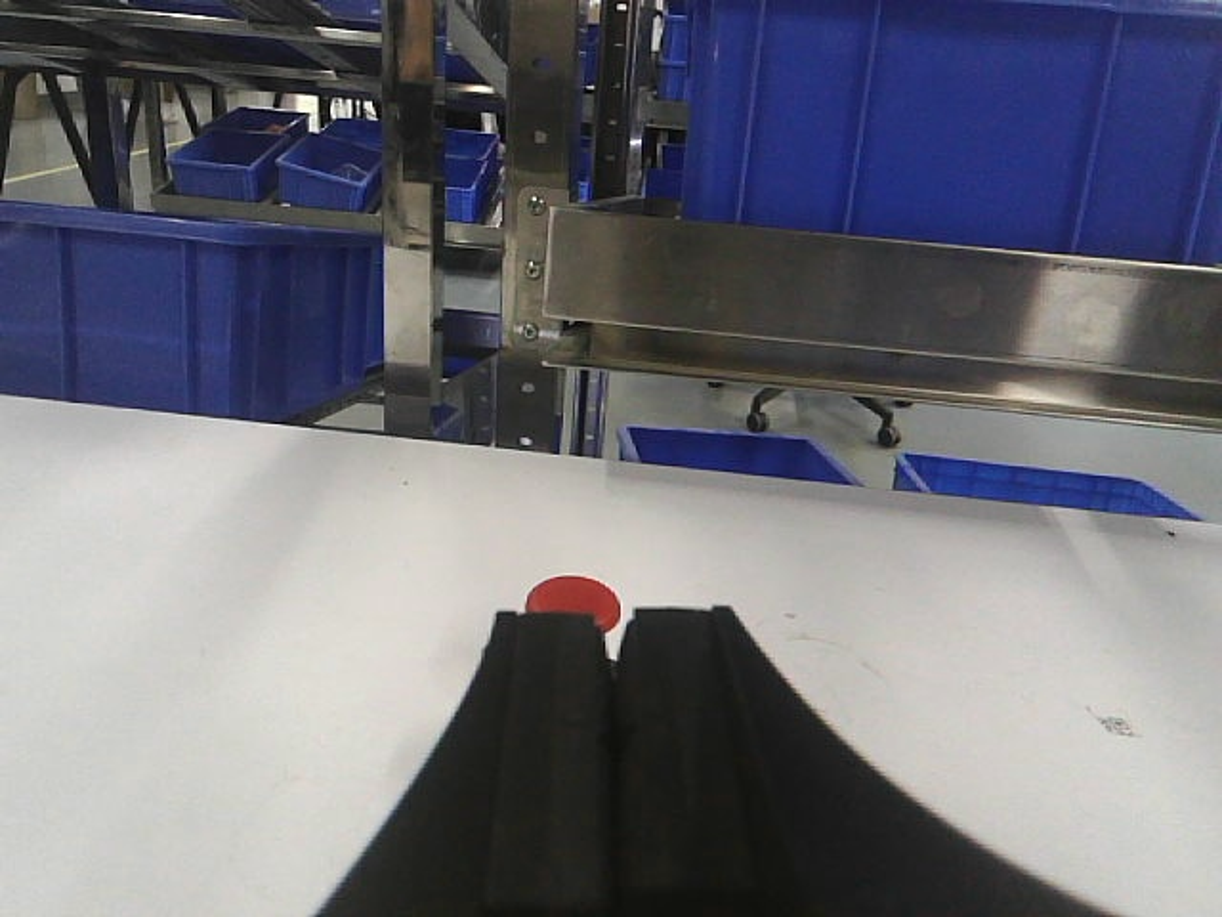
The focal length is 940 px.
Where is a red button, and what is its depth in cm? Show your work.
Pixel: (562, 593)
Edges: (533, 588), (619, 610)
Span in the image = sqrt((619 - 533)^2 + (610 - 588)^2) = 89 px
Actual span ≈ 3.6 cm
Depth = focal length * actual span / span in the image = 940 * 3.6 / 89 = 38.0 cm
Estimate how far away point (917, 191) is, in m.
0.575
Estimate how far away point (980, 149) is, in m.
0.567
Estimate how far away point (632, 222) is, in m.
0.586
